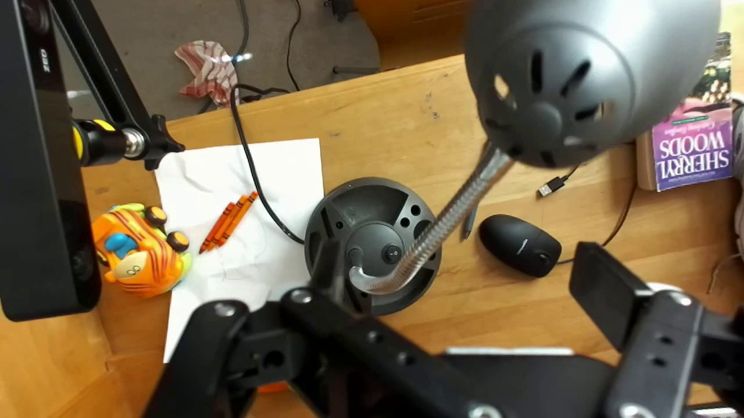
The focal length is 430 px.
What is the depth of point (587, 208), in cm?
54.9
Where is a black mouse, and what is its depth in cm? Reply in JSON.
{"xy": [520, 245], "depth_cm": 52.7}
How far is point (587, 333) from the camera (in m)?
0.574
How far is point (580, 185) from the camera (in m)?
0.544
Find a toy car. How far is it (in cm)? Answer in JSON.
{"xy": [142, 249], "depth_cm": 51.0}
